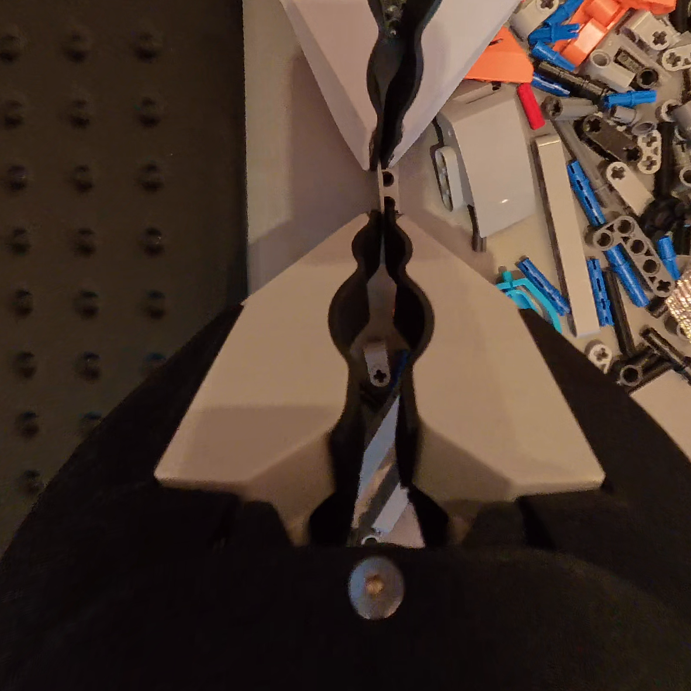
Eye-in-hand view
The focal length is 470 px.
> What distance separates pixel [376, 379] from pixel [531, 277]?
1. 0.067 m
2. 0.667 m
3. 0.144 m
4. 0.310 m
1.
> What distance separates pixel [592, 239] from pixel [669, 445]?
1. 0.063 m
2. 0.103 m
2.
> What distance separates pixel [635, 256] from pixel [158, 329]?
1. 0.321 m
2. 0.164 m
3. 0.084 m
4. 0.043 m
2.
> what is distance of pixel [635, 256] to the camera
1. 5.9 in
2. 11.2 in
1.
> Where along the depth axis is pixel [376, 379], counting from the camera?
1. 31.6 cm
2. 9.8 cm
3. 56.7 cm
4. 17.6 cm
4.
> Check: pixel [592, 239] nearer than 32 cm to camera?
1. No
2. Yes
2.
